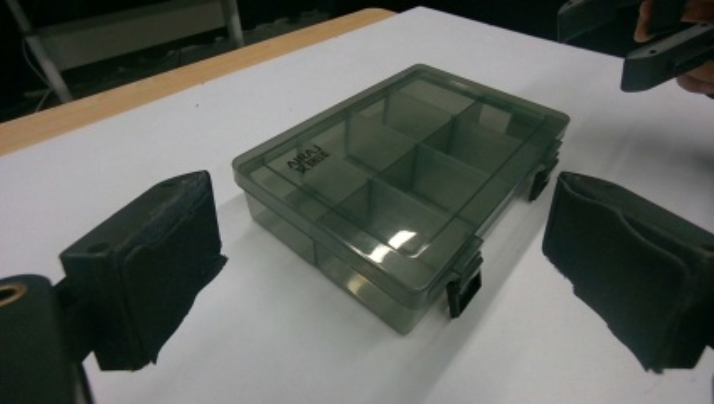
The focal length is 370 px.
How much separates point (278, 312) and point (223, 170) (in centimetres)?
13.3

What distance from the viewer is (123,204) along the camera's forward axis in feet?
0.822

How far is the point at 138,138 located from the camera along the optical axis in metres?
0.306

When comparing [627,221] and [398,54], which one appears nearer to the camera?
[627,221]

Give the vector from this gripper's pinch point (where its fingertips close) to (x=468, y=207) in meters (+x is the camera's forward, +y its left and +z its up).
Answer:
(0.080, -0.049, -0.001)

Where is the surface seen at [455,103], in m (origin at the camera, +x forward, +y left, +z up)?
(0.292, -0.079, 0.079)

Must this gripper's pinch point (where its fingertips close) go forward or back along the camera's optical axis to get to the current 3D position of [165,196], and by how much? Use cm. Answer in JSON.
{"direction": "back", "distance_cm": 3.3}

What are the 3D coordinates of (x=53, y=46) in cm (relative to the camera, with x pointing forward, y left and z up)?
(125.3, 105.0, 53.8)

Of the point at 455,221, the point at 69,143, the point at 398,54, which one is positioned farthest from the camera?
the point at 398,54

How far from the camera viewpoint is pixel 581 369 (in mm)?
176

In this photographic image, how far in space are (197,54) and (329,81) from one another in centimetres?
166.1

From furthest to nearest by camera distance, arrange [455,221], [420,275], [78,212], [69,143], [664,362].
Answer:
1. [69,143]
2. [78,212]
3. [455,221]
4. [420,275]
5. [664,362]

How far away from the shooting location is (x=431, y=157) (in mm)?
236

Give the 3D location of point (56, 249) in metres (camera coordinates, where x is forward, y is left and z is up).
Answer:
(0.221, 0.183, -0.029)

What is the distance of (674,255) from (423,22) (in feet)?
1.831

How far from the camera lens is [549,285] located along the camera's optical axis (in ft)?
0.693

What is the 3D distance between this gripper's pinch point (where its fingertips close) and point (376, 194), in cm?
9.1

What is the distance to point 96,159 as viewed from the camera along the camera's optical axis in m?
0.285

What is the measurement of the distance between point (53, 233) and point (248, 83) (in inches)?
8.90

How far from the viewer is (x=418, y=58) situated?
445 millimetres

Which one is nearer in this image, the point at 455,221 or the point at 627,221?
the point at 627,221

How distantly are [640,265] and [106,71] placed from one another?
185.8 centimetres

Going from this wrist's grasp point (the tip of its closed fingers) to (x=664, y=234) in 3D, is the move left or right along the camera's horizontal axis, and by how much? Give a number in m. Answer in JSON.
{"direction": "right", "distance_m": 0.044}

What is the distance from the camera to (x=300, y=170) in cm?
21.2

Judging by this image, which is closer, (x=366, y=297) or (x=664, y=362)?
(x=664, y=362)

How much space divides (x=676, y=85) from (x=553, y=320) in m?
0.392

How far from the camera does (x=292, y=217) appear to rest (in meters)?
0.193
